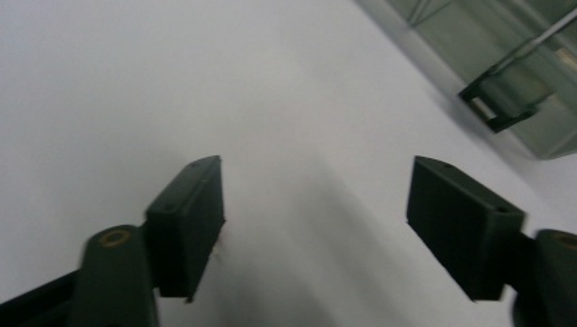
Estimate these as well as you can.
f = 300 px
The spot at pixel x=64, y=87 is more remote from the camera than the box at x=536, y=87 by 3.6 centimetres.
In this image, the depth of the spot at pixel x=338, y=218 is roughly 13.8 centimetres.
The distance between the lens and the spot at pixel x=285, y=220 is 13.8 centimetres.
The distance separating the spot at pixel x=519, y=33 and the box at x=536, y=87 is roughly 2.3 centimetres.
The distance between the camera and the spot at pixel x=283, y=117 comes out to 15.0 centimetres.
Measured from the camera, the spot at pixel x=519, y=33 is 11.3 centimetres away.
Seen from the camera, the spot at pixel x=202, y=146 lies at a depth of 14.6 centimetres.
